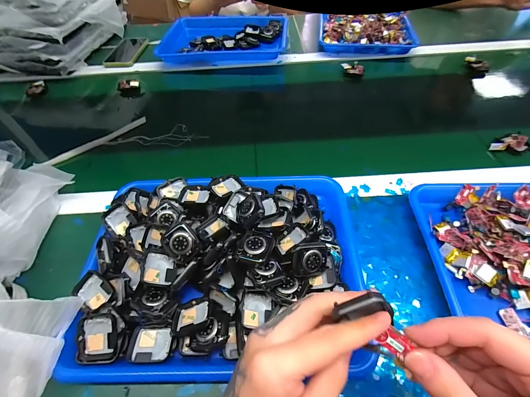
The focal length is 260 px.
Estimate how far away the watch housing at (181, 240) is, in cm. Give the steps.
Edge pixels: (166, 231), (192, 258)
True size ~ 4.3 cm
Size in pixels = sqrt((192 - 166)**2 + (258 - 231)**2) = 37 px
Distance = focal length * true size / size in pixels = 260 * 4.3 / 37 = 30.2 cm
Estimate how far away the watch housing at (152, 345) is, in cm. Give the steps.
Edge pixels: (128, 345), (171, 345)
True size ~ 4.5 cm
Size in pixels = 171 - 128 = 43 px
Distance = focal length * true size / size in pixels = 260 * 4.5 / 43 = 27.2 cm
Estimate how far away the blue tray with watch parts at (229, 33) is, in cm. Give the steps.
Edge pixels: (158, 44), (286, 43)
True size ~ 36.2 cm
Size in pixels = sqrt((286 - 158)**2 + (44 - 43)**2) = 128 px
Distance = focal length * true size / size in pixels = 260 * 36.2 / 128 = 73.5 cm
